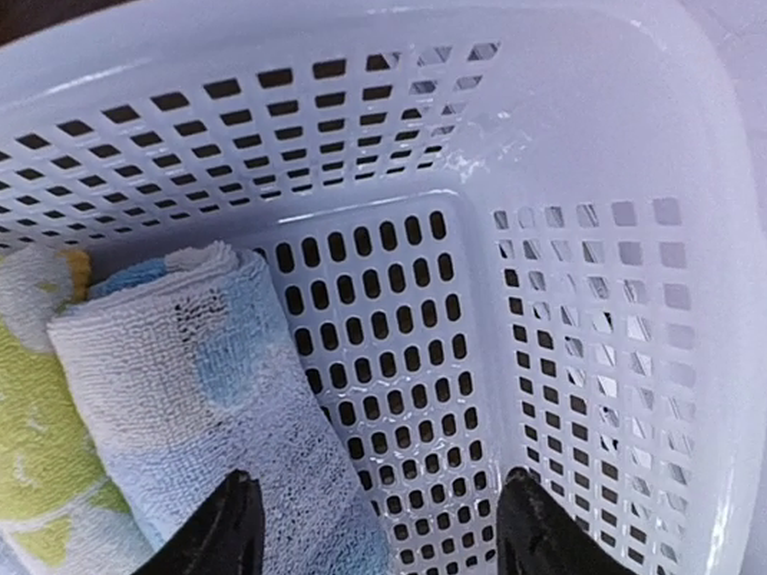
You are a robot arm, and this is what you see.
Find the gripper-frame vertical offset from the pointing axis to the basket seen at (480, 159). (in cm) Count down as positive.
-4.3
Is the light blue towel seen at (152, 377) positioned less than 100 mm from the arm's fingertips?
yes
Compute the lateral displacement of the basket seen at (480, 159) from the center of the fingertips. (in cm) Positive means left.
-3.7
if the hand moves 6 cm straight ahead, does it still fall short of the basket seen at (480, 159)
yes
